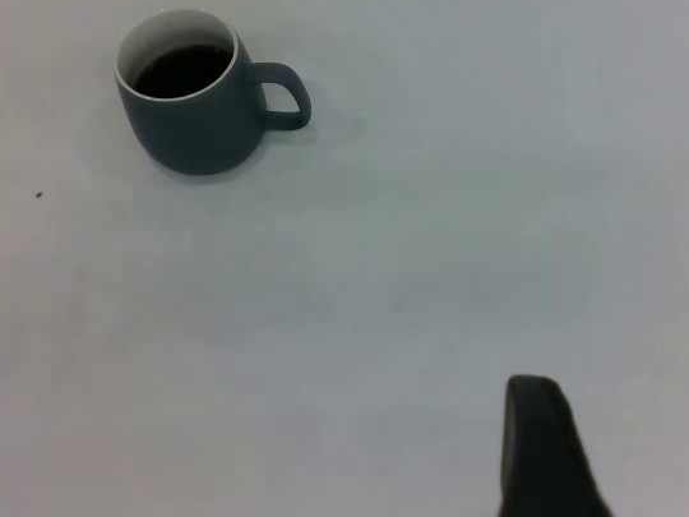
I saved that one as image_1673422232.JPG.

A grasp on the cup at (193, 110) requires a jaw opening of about 3.7 in.
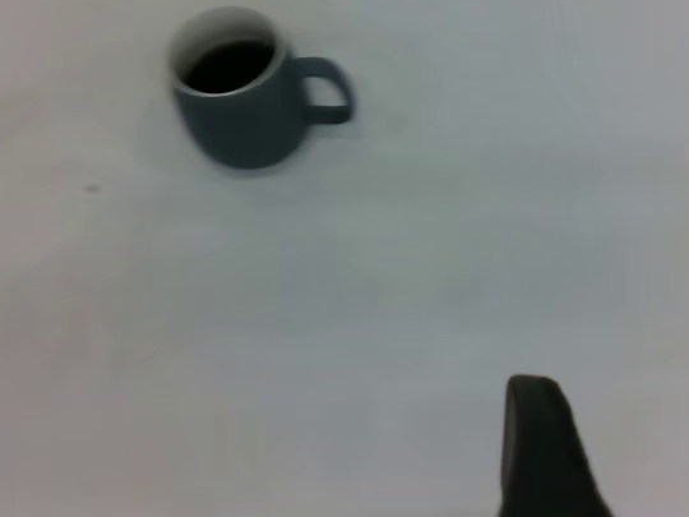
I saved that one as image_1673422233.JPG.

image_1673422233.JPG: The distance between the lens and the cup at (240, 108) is 20.0 in.
